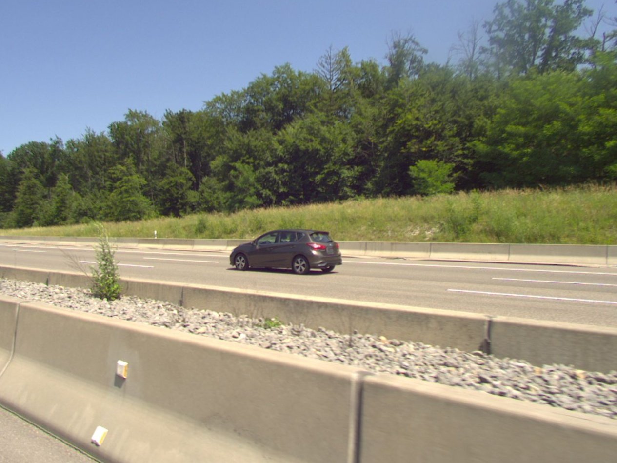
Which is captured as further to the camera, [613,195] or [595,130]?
[595,130]

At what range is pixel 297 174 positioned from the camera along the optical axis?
167 feet

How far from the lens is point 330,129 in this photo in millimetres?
53055

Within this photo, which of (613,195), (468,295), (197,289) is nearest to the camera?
(468,295)

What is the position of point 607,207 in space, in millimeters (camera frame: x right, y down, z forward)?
(14710, -1191, 25859)

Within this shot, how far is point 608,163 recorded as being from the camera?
35436 millimetres

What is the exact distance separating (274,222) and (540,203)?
17.8 m

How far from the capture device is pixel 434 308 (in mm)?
9258

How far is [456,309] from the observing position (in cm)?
916

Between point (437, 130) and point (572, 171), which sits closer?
point (572, 171)

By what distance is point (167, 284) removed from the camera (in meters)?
13.4

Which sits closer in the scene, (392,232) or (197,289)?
(197,289)

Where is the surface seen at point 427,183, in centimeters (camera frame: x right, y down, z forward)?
(917, -367, 3910)

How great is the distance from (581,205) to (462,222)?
221 inches

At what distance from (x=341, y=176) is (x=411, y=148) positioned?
29.1 ft

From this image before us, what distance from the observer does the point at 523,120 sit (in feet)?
121

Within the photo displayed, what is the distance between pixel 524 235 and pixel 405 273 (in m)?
11.2

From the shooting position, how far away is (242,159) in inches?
2064

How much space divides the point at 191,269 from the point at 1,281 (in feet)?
36.7

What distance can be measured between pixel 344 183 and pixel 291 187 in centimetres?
562

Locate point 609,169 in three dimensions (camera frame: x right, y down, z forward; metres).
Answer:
(20.80, -4.23, 36.15)

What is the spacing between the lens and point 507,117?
123ft

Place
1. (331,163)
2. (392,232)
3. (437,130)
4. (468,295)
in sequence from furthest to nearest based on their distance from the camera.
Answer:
(331,163), (437,130), (392,232), (468,295)
